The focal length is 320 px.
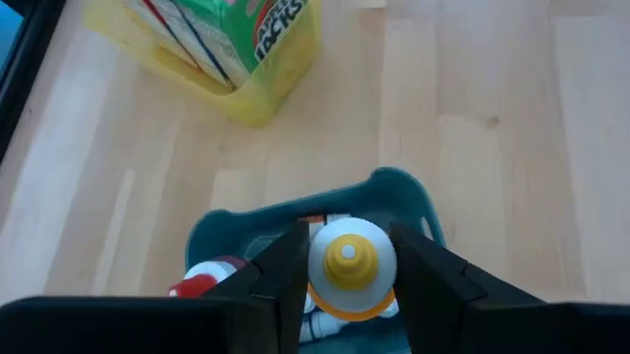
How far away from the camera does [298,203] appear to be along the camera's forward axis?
0.222 metres

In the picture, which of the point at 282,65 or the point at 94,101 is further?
the point at 94,101

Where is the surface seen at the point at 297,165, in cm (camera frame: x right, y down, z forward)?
(-1.7, -1.2, 27.2)

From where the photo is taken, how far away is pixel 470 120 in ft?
0.848

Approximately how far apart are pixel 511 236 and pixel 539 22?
19.2cm

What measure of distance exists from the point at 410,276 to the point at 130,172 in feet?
0.972

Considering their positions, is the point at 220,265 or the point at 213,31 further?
the point at 213,31

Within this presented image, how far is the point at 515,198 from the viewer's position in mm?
236

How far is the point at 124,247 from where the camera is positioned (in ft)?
0.907

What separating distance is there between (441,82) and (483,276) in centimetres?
24.1

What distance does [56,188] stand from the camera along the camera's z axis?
307mm

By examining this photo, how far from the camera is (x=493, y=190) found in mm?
240

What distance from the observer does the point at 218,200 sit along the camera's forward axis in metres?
0.275

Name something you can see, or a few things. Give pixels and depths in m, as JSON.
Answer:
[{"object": "white cap", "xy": [346, 261], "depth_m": 0.086}]

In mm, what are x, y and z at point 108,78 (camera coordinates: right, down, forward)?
(-224, -110, 338)

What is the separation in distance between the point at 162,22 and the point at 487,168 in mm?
273

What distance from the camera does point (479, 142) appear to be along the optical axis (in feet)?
0.827

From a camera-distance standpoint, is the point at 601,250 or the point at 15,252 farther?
the point at 15,252
